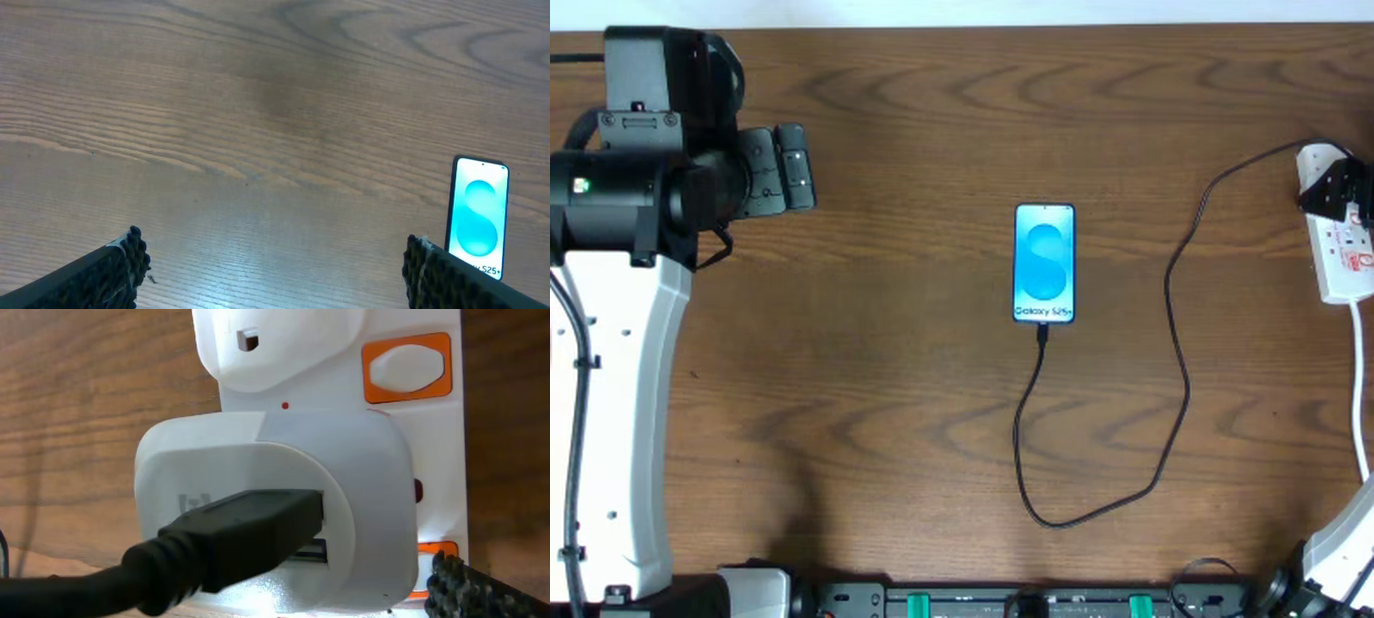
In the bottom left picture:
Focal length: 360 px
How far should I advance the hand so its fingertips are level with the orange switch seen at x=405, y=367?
about 0.8 in
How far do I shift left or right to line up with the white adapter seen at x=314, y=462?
right by 0.6 in
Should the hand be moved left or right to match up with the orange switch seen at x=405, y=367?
right
